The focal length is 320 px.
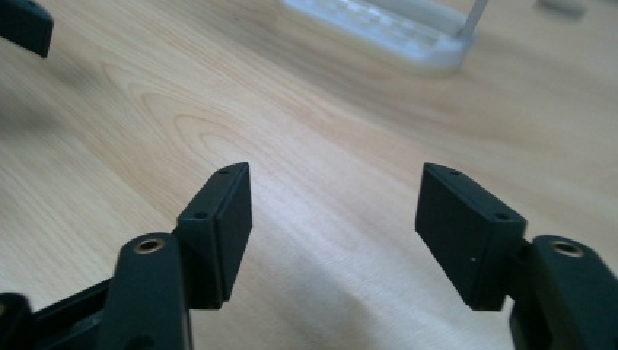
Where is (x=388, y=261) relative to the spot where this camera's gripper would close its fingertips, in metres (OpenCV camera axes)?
(0.026, 0.032, 0.026)

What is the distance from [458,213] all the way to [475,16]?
0.193 metres

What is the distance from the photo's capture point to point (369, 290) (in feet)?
0.426

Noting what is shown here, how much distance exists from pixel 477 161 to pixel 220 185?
0.155 meters

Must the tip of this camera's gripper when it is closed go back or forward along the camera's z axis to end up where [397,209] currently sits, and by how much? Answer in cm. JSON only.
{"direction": "forward", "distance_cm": 4.3}

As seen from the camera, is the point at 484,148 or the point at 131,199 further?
the point at 484,148

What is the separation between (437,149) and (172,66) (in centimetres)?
17.8

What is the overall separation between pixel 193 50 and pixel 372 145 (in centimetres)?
14.5

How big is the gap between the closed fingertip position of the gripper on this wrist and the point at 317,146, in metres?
0.069

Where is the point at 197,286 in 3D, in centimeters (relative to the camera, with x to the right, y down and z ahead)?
(-2.6, 2.6, 7.4)

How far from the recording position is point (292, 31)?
25.4 cm

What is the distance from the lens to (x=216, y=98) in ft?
0.638

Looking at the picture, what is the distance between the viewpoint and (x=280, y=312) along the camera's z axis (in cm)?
12.2

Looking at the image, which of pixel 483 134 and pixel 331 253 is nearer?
pixel 331 253

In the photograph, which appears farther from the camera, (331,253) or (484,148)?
(484,148)

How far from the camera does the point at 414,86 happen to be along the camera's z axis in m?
0.221

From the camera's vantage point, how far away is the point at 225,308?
0.121 metres

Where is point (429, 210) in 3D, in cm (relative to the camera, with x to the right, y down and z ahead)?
(3.6, 1.1, 9.5)

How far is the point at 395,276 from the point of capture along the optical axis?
0.442 ft

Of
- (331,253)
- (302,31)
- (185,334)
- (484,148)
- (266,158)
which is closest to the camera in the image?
(185,334)

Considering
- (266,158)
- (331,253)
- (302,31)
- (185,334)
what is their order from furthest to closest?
(302,31) > (266,158) > (331,253) > (185,334)

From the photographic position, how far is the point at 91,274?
0.124 m

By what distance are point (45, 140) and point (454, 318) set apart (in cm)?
21.1

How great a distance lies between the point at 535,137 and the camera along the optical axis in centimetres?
19.9

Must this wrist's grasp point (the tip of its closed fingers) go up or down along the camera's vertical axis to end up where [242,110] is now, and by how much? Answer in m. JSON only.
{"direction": "up", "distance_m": 0.045}

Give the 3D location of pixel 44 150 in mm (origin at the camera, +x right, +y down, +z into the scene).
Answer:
(-133, -12, 158)

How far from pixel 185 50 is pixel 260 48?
0.172 feet
